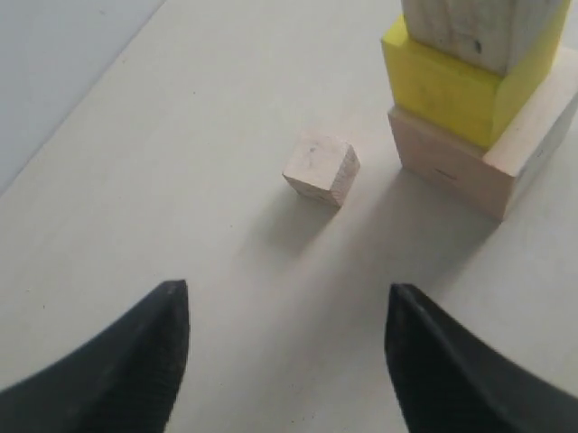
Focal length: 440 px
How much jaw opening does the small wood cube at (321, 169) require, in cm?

Looks like 5.1 centimetres.

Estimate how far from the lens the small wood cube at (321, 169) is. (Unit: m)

That's 0.315 metres.

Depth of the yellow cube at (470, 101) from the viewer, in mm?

Looks like 207 millimetres.

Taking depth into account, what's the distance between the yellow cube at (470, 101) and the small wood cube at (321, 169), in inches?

About 5.0 inches.

